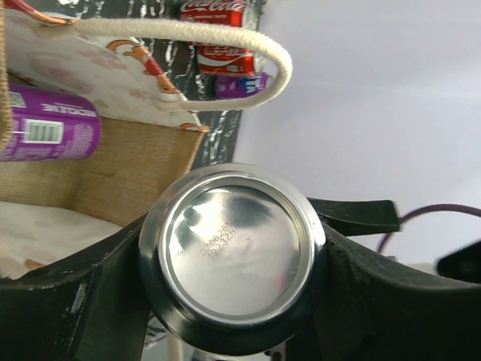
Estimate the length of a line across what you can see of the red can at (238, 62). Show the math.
Actual size ≈ 11.8 cm
Opposite edges: (198, 59), (264, 64)
Size in pixels = √((264 - 198)² + (64 - 59)²) = 66 px
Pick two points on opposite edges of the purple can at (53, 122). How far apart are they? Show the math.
Actual size ≈ 5.9 cm
Opposite edges: (48, 159), (57, 93)
Size in pixels = √((57 - 48)² + (159 - 93)²) = 67 px
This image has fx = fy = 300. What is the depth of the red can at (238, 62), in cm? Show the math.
Depth = focal length × actual size / size in pixels = 300 × 11.8 / 66 = 53.6 cm
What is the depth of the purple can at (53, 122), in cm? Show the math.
Depth = focal length × actual size / size in pixels = 300 × 5.9 / 67 = 26.4 cm
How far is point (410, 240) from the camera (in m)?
0.67
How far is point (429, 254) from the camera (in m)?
0.66
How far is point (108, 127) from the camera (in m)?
0.34
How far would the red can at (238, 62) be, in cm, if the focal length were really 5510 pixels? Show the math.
Depth = focal length × actual size / size in pixels = 5510 × 11.8 / 66 = 985.1 cm
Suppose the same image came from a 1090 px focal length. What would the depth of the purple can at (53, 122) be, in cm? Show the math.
Depth = focal length × actual size / size in pixels = 1090 × 5.9 / 67 = 96.0 cm
